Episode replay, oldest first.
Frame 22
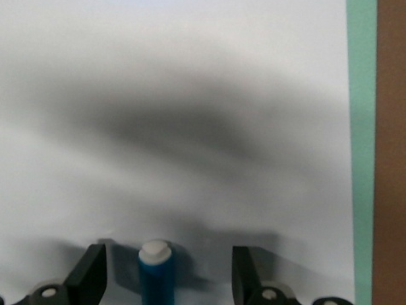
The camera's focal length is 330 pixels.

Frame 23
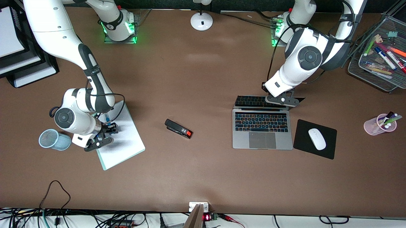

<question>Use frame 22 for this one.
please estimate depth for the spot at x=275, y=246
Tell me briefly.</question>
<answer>Maybe 0.162 meters.</answer>
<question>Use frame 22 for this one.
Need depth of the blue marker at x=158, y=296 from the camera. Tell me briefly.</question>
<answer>Approximately 0.154 meters.</answer>
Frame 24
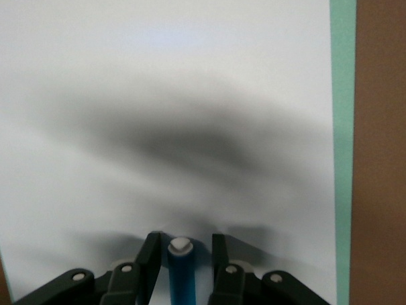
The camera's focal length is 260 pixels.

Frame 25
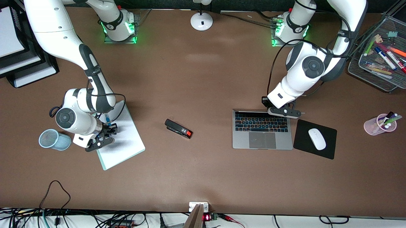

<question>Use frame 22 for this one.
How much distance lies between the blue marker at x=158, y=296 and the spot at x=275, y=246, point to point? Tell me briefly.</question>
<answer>Around 0.060 meters.</answer>
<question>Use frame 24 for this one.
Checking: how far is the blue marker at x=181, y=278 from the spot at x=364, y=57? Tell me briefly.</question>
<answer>Around 0.161 meters.</answer>
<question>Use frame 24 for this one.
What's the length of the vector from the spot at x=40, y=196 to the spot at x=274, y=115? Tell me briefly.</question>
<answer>~0.149 meters</answer>
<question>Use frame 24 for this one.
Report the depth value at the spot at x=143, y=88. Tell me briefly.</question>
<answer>0.145 meters or so.</answer>
